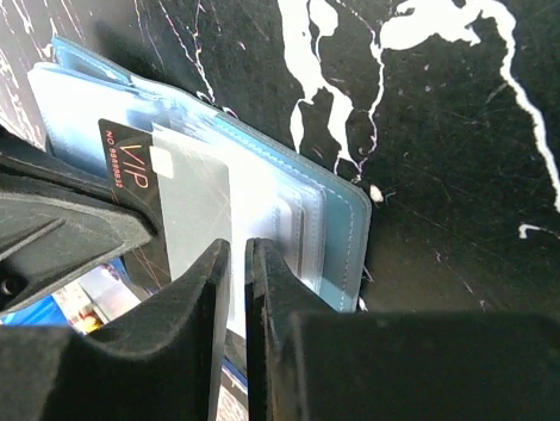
Depth to the spot at pixel 487,158, please. Answer in m.
Answer: 0.086
Does the spot at pixel 523,125 appear closer to the camera than the spot at pixel 250,144 in this picture?
Answer: yes
Taking depth into account, what's the distance between the spot at pixel 150,72 and the spot at pixel 31,187 (m)?
Answer: 0.064
Determine whether the spot at pixel 559,69 is positioned farther from the camera than the spot at pixel 150,72.
Answer: no
is the camera less than 0.06 meters away from the spot at pixel 315,93
Answer: no
The spot at pixel 31,187 — depth (m)?
Answer: 0.176
